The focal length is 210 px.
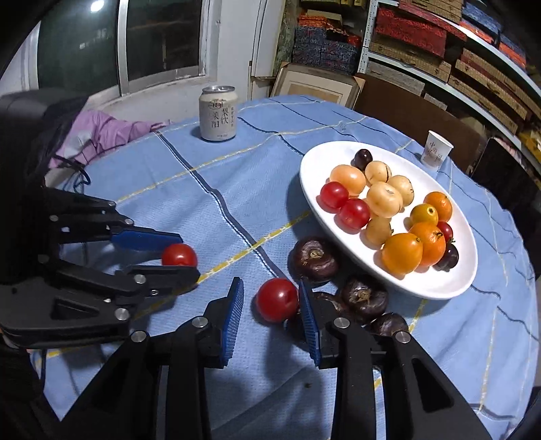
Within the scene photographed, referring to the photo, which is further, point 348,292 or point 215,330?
point 348,292

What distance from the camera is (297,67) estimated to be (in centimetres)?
119.3

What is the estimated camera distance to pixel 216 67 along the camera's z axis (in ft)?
3.313

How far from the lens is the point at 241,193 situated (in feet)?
0.758

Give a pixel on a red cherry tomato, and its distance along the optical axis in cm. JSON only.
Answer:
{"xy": [179, 255], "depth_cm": 14.2}

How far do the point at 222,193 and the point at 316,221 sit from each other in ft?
0.349

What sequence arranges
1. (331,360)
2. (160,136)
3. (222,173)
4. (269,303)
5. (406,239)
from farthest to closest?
(160,136)
(222,173)
(406,239)
(269,303)
(331,360)

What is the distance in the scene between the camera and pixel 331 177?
0.235 m

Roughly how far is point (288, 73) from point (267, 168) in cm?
146.0

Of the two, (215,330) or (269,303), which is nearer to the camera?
(215,330)

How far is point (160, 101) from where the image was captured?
0.932 meters

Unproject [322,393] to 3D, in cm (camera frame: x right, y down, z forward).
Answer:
(3.5, 11.1, 10.8)

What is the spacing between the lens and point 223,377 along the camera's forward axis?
0.365ft

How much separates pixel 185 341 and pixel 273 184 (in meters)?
0.212

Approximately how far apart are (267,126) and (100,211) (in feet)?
1.127

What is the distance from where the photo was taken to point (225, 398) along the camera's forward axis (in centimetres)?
10.1

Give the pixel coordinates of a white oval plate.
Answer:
(450, 288)

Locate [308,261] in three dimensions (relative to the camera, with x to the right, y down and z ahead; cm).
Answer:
(2.9, 2.4, 16.1)

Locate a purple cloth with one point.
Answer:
(101, 130)

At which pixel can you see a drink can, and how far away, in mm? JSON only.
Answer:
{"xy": [217, 113], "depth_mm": 281}

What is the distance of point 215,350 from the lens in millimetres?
68

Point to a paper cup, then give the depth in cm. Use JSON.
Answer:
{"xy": [436, 149], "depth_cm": 33.9}
